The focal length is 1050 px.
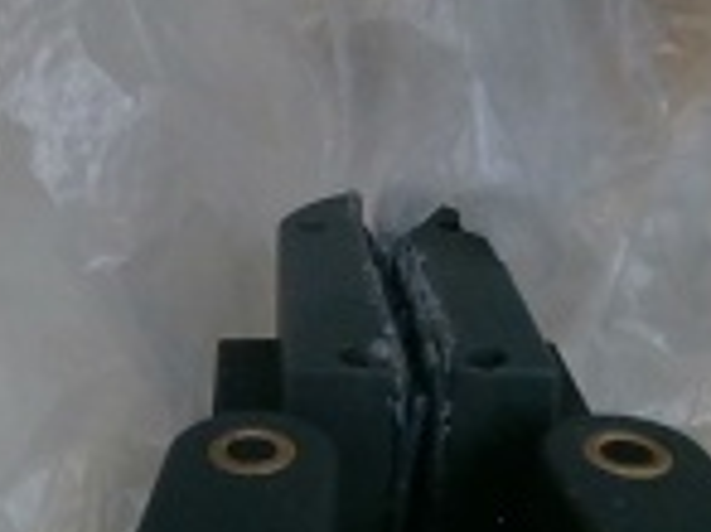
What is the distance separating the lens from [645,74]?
0.516 feet

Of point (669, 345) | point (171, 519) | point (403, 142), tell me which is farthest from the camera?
point (669, 345)

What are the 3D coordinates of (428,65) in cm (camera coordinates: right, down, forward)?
(0.9, -2.7, 14.1)

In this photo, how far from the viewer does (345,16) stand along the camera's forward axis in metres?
0.145

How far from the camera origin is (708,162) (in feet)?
0.512

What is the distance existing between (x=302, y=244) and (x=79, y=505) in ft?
0.210

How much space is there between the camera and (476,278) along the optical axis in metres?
0.097

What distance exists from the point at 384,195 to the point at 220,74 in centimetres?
3.5

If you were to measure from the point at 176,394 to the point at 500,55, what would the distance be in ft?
0.213

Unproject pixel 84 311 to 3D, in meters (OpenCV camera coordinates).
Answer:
(-0.039, 0.007, 0.148)

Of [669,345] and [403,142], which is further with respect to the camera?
[669,345]

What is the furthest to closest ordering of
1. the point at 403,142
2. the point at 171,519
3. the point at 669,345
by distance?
the point at 669,345 → the point at 403,142 → the point at 171,519

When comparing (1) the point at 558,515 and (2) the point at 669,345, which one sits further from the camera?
(2) the point at 669,345

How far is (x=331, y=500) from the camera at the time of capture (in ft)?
0.227

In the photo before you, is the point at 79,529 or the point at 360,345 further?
the point at 79,529

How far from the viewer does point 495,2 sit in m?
0.150

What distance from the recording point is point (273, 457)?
7.6 cm

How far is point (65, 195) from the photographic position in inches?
5.87

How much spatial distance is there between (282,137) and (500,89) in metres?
0.030

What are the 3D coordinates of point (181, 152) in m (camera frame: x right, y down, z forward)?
(-0.025, -0.016, 0.147)

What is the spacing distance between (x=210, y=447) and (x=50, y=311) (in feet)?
0.270

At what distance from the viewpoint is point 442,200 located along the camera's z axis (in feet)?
0.424

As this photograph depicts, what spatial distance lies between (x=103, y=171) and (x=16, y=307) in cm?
2.3
